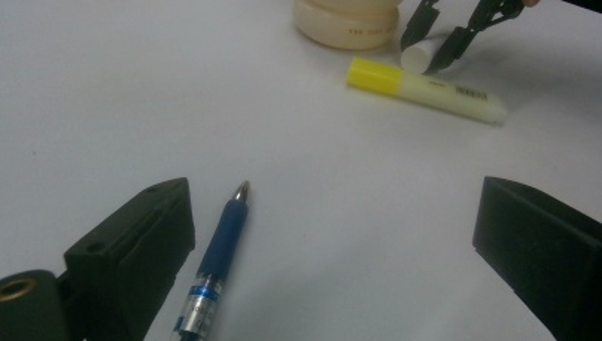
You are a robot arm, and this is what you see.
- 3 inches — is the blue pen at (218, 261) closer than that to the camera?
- No
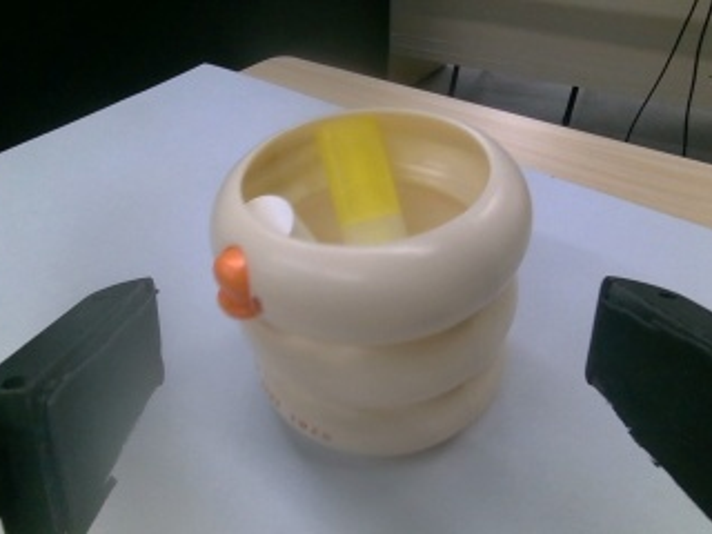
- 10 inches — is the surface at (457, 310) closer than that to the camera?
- Yes
